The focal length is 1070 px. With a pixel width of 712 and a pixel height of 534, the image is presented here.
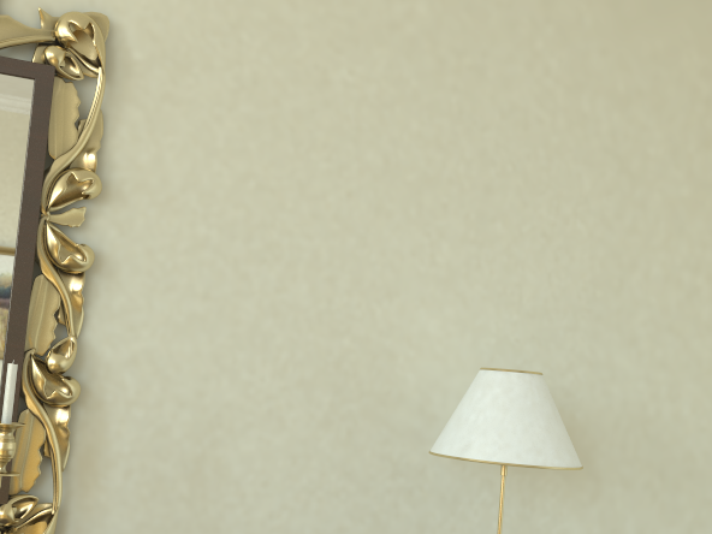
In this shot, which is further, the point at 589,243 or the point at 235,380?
the point at 589,243

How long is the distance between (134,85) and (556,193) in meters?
1.29

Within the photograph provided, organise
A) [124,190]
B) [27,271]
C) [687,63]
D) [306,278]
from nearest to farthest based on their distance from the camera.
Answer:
[27,271], [124,190], [306,278], [687,63]

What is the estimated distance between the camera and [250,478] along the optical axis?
274cm

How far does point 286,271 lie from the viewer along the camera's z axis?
9.26 feet

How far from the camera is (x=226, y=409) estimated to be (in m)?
2.73

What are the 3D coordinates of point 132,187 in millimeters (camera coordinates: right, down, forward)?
(-562, -201, 2657)

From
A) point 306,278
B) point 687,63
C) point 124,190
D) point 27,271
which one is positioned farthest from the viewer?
point 687,63

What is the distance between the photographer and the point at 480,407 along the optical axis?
263 centimetres

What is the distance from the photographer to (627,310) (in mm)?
3293

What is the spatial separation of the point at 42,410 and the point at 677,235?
2.01 metres

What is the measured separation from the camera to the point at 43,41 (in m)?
2.55

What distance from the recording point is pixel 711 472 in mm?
3393

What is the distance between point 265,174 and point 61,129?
55 cm

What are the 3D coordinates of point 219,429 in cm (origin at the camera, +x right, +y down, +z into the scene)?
(-35, 42, 272)

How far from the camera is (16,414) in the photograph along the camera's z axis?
8.02 ft

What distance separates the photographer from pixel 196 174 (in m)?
2.73

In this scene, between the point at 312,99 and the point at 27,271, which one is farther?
the point at 312,99

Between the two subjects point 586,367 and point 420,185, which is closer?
point 420,185

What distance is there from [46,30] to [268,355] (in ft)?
3.24

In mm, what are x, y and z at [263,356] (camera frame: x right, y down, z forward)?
(-242, 235, 2781)

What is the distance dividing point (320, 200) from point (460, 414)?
2.24 ft

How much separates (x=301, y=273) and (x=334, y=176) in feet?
0.93
